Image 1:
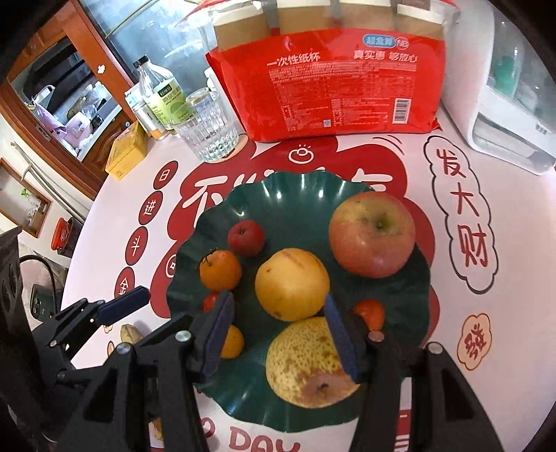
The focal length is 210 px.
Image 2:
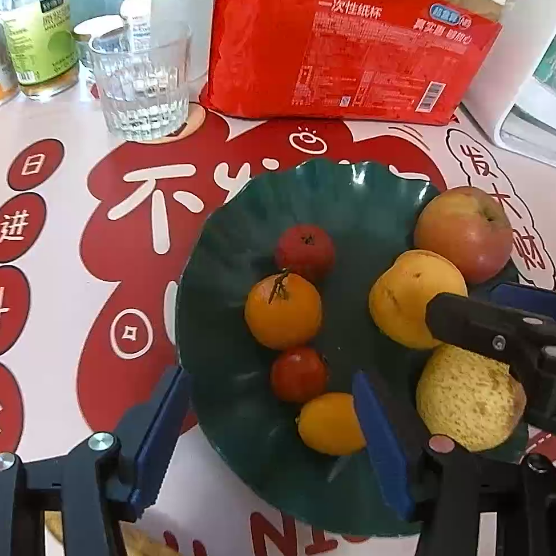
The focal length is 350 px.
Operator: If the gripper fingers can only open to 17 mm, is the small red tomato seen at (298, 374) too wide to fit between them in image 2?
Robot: Yes.
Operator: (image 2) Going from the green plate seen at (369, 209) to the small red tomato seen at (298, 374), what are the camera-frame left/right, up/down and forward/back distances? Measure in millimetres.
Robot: Left: 57 mm, down: 97 mm, back: 73 mm.
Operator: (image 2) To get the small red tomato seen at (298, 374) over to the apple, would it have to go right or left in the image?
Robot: Right.
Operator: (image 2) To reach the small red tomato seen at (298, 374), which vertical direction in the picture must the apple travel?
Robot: Down.
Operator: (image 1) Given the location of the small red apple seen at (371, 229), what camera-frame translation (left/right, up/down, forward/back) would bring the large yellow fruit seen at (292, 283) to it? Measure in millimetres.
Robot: Right: 53 mm, up: 34 mm, back: 2 mm.
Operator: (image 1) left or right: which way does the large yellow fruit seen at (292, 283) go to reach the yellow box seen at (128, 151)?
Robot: Left.
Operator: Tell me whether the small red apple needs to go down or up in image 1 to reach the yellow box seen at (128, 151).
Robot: Up.
